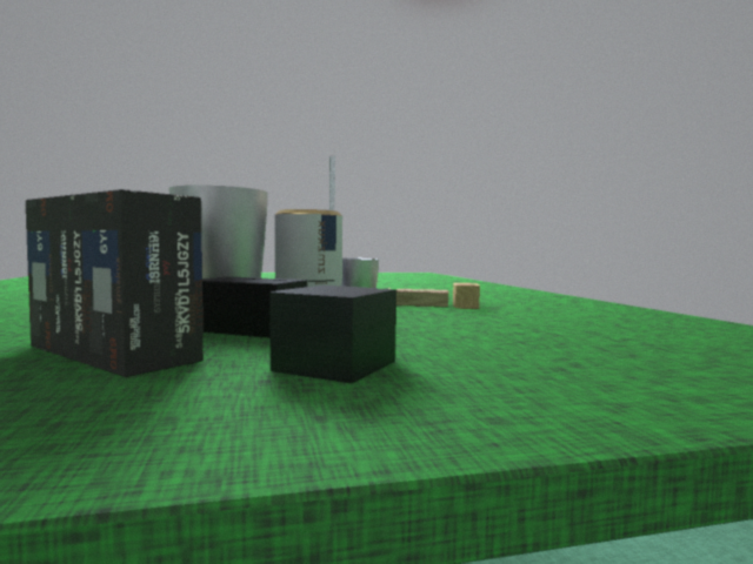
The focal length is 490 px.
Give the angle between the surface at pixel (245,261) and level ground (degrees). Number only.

85

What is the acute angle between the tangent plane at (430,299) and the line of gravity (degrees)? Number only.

1

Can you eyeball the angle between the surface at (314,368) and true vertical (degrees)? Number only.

0

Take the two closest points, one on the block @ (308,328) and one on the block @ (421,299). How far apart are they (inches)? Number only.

10.7

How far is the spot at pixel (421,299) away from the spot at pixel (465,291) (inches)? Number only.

2.1

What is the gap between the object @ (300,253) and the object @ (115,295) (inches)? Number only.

7.1

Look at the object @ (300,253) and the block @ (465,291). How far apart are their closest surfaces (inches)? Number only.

5.3

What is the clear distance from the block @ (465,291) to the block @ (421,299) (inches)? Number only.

0.2

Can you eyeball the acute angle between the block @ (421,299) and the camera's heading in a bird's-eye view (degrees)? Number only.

82

